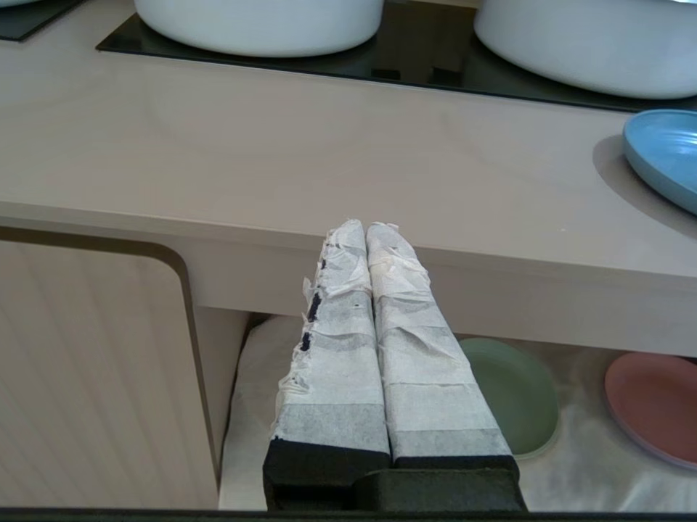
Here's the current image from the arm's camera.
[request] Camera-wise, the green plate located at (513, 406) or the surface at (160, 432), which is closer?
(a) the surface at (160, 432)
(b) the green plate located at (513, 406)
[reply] a
